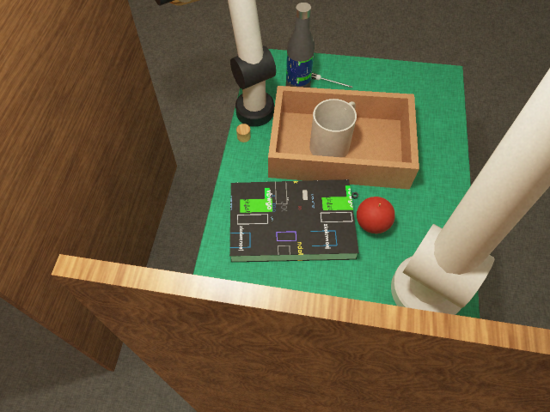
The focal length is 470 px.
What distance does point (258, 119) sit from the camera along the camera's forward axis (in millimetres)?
1075

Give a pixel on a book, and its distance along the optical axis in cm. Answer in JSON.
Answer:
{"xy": [292, 221], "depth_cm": 93.8}

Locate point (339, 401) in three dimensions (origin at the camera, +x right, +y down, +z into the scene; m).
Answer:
(0.096, 0.294, 0.716)

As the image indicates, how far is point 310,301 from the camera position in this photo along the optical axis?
1.289ft

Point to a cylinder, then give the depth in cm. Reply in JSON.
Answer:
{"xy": [243, 133], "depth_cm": 105.1}

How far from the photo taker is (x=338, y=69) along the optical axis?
1.194 m

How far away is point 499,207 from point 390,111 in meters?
0.522

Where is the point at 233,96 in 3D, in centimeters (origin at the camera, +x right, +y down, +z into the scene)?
(-17.6, -46.3, 198.3)

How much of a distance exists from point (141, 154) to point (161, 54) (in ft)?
2.927

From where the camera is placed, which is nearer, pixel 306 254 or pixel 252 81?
pixel 306 254

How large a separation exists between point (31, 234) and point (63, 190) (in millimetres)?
132

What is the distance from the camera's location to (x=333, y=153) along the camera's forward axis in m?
1.015

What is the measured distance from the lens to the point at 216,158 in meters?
1.821

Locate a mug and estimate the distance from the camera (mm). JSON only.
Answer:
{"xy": [333, 120], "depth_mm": 1051}

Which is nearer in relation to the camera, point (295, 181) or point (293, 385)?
point (293, 385)

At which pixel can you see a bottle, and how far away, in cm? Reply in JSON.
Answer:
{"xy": [300, 50], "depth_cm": 102.1}

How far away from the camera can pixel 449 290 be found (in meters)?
0.754

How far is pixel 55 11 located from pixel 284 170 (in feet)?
1.771

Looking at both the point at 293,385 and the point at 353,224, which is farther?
the point at 353,224

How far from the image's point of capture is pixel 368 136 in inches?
42.60

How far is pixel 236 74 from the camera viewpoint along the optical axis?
0.994 metres
